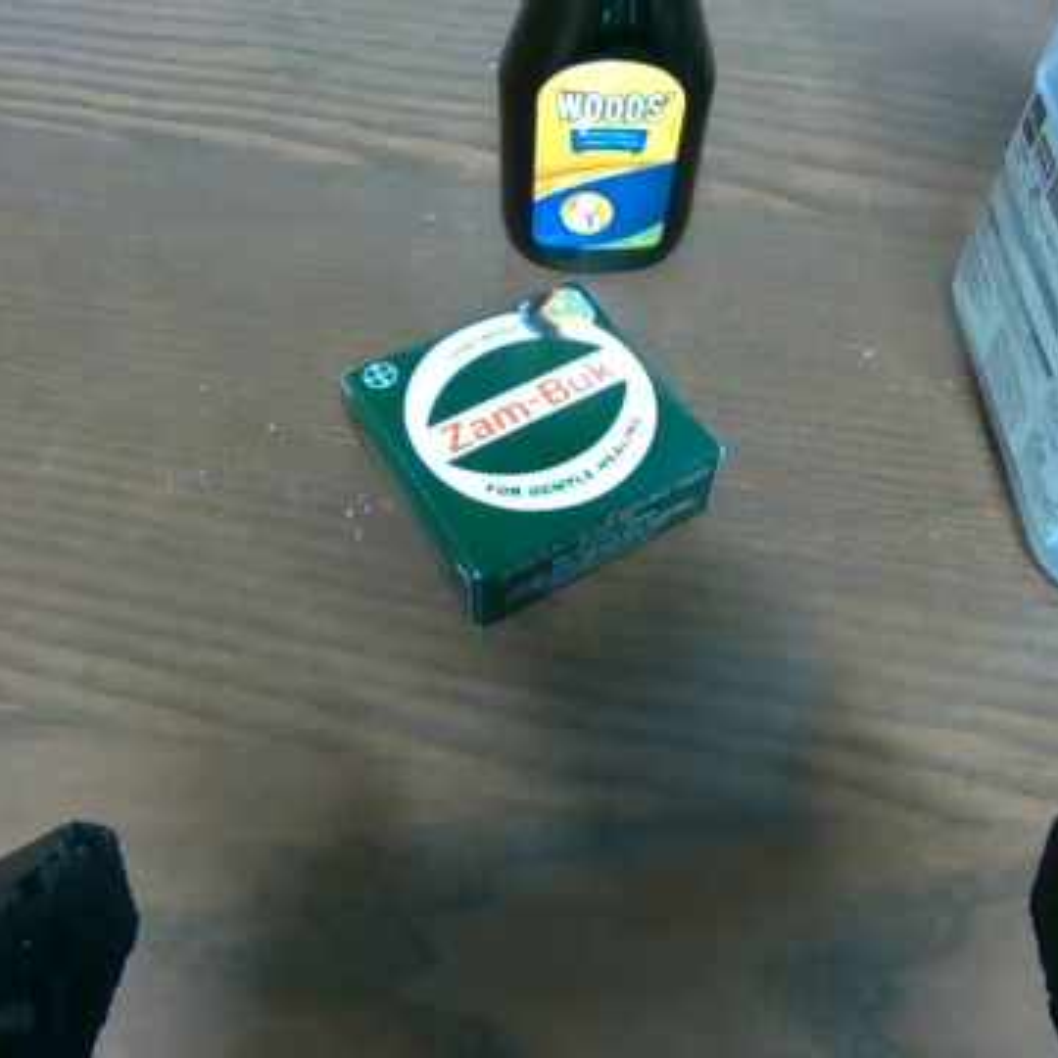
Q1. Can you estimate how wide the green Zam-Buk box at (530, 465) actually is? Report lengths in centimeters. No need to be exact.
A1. 6 centimeters

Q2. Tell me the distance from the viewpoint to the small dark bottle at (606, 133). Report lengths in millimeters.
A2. 234 millimeters

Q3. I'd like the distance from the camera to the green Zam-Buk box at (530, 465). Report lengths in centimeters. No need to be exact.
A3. 21 centimeters

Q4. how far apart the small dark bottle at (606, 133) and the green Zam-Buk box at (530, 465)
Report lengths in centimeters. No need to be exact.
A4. 9 centimeters

